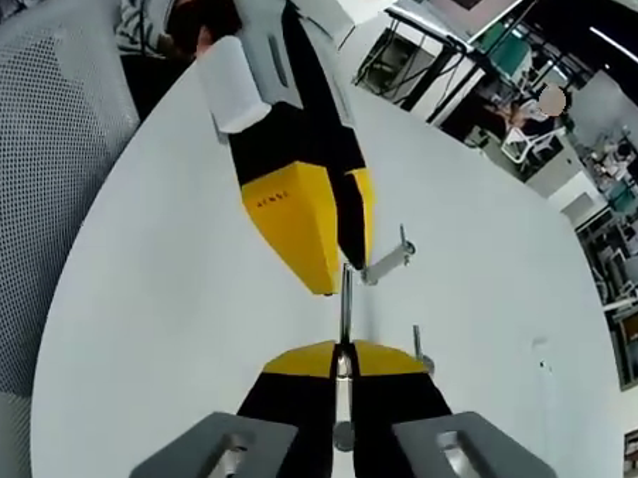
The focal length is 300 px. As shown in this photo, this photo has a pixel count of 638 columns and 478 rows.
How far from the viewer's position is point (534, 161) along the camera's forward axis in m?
2.793

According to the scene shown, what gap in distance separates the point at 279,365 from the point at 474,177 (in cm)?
55.8

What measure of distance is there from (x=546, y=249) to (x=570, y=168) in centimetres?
285.9

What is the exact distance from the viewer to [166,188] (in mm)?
239

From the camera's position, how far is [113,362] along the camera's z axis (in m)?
0.156

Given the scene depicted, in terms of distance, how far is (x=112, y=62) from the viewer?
20.1cm

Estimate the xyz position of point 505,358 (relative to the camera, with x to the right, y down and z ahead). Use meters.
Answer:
(0.238, 0.162, 0.313)

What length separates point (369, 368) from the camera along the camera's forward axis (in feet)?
0.300

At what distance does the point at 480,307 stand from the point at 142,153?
16.64 inches

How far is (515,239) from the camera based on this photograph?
480 mm

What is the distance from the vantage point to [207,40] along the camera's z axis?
97mm

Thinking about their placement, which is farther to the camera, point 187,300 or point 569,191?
point 569,191

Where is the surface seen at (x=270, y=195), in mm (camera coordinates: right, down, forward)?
(-17, -15, 104)

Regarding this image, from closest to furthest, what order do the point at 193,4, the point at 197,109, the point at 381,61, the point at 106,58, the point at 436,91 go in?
the point at 193,4
the point at 106,58
the point at 197,109
the point at 436,91
the point at 381,61

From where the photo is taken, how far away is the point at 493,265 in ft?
1.307

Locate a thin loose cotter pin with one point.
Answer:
[345,307]

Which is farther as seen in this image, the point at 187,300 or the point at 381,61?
the point at 381,61

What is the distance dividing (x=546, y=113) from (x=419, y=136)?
2.134m
